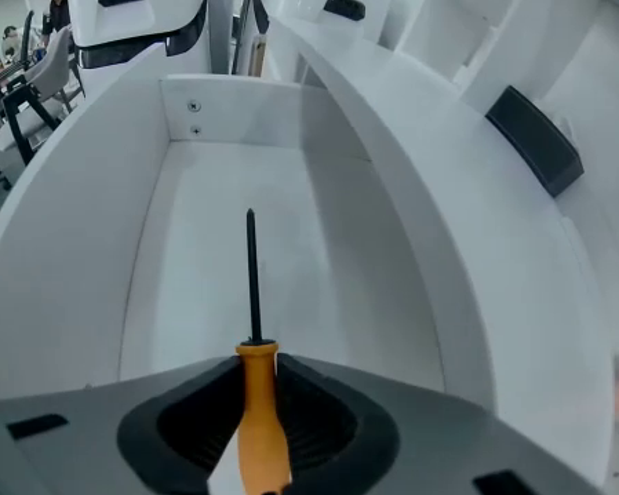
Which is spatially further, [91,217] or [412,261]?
[412,261]

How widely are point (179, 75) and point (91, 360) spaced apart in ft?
0.875

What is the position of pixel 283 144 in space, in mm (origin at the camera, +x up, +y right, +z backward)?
(133, -30, -252)

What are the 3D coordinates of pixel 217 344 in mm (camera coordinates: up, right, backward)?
(-70, -64, -130)

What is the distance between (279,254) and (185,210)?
0.323ft

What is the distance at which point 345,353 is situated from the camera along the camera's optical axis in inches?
6.27

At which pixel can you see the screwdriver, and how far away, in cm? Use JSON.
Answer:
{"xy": [264, 437], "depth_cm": 9.2}

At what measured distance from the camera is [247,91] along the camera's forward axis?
18.7cm

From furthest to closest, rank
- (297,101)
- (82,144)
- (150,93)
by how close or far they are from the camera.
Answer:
1. (297,101)
2. (150,93)
3. (82,144)

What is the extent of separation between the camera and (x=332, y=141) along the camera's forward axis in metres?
0.263

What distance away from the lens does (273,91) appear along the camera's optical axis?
195mm

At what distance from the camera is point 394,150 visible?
0.076 metres

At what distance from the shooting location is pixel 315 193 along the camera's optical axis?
9.10 inches

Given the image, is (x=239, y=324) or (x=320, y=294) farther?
(x=320, y=294)

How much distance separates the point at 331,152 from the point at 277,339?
0.245m

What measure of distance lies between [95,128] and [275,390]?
0.183 m

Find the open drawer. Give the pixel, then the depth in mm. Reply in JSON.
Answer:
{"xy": [75, 246], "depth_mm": 63}

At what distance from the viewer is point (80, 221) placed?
68 millimetres

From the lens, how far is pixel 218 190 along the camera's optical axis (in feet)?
0.630
